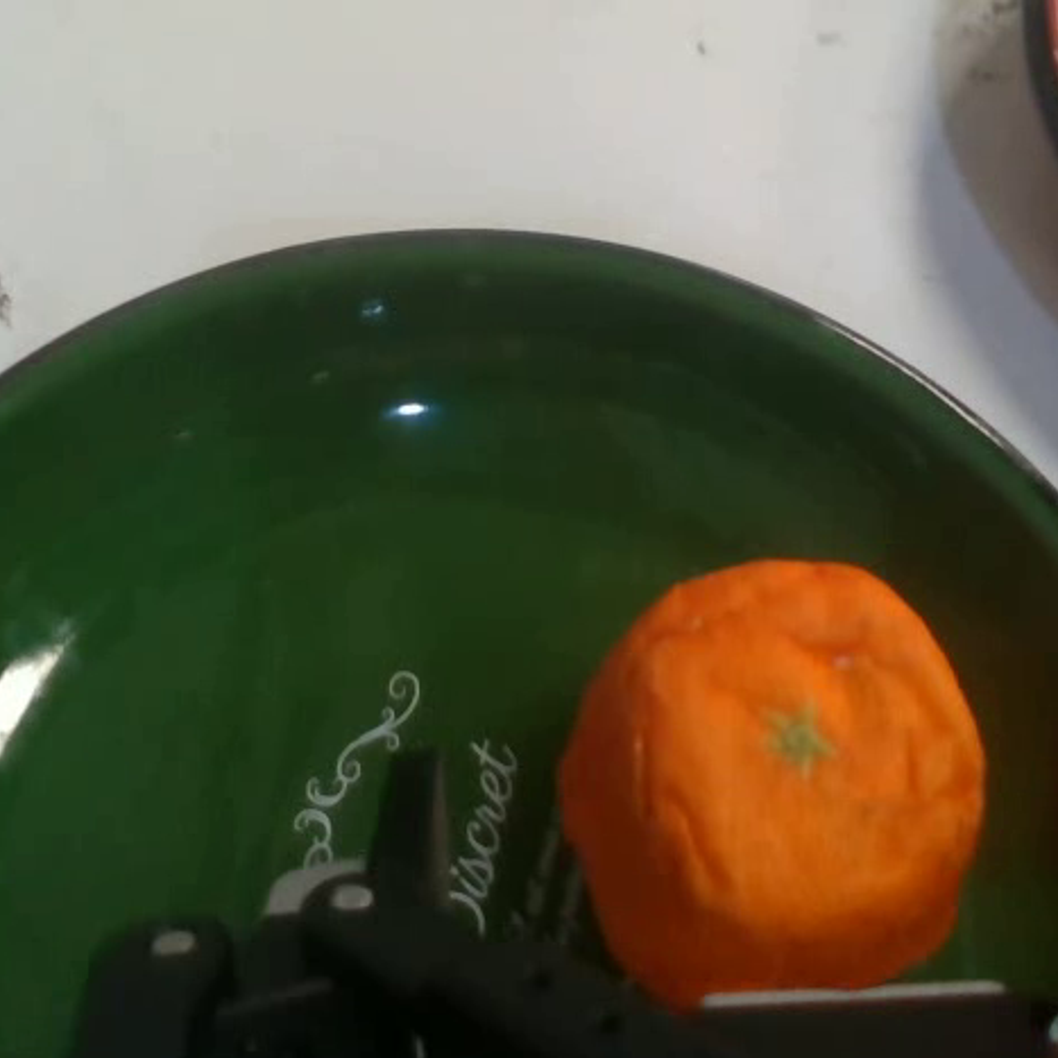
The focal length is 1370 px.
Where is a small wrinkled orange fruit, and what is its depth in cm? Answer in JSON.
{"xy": [773, 769], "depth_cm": 18.2}
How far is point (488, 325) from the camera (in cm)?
24.9
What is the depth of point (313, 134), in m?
0.295
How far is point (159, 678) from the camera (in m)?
0.232
